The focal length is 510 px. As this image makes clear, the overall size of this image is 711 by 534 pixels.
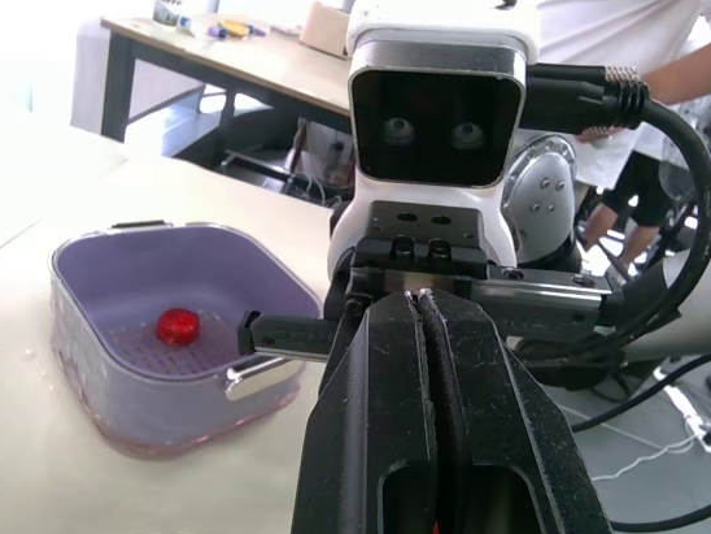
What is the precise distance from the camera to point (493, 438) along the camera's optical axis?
58 millimetres

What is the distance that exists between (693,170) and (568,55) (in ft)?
2.970

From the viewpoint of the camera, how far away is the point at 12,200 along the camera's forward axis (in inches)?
18.87

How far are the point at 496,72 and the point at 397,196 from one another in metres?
0.051

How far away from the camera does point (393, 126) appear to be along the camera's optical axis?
135 mm

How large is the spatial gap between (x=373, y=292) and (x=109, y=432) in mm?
220

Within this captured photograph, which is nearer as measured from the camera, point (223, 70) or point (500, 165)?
point (500, 165)

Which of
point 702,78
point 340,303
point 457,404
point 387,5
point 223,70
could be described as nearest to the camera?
point 457,404

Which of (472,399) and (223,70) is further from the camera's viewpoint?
(223,70)

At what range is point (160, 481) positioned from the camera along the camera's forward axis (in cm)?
29.0

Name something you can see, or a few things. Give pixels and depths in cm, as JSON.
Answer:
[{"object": "colander", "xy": [95, 347], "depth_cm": 26.8}]

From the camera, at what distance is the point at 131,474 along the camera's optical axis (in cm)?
28.8

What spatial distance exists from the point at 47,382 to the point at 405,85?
1.014 feet

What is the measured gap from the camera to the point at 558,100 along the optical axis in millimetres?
123

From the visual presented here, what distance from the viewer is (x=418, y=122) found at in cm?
13.2

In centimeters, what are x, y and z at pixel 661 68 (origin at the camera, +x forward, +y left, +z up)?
(85.1, -52.3, 34.0)

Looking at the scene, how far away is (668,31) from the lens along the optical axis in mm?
867

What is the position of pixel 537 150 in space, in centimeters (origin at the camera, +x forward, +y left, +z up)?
(23.9, -8.6, 5.5)
